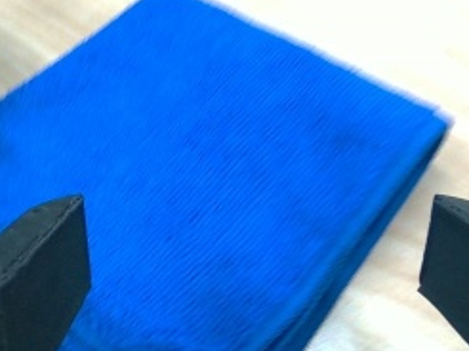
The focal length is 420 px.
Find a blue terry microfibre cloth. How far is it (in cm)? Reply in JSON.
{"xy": [243, 157], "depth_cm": 15.1}
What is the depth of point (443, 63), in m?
0.196
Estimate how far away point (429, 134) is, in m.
0.138
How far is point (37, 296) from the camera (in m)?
0.073
